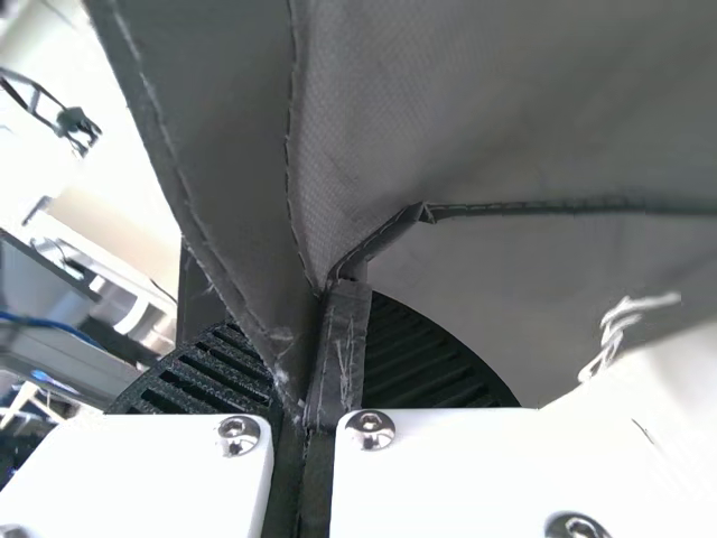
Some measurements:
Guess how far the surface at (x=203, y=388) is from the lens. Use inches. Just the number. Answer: 3
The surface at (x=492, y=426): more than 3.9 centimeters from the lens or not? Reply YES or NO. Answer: YES
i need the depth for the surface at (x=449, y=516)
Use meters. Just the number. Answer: 0.06
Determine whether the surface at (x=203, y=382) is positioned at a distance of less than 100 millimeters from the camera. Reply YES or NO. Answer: YES
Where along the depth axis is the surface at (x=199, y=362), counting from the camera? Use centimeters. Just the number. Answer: 9
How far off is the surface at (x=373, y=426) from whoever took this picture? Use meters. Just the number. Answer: 0.07
